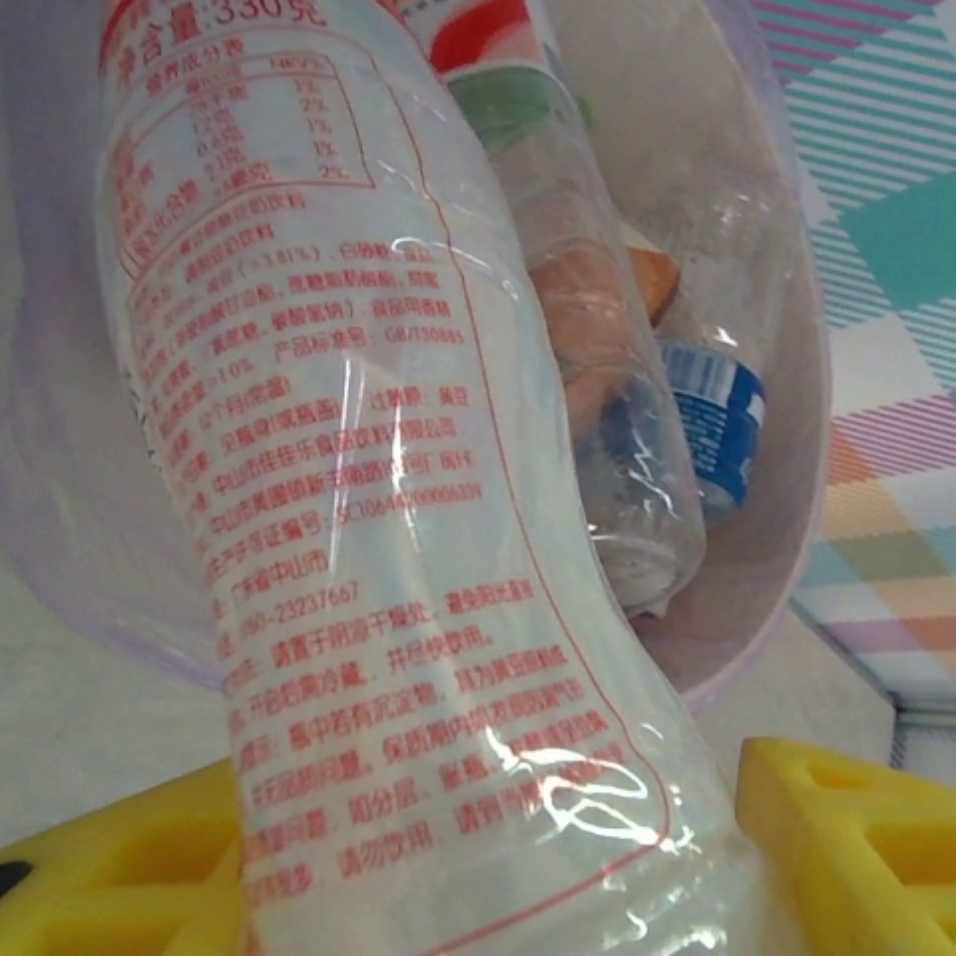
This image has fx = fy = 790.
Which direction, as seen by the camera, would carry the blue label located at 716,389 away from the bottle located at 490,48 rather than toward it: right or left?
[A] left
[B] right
[B]
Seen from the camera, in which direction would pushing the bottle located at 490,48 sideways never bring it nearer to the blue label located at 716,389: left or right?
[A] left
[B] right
[A]
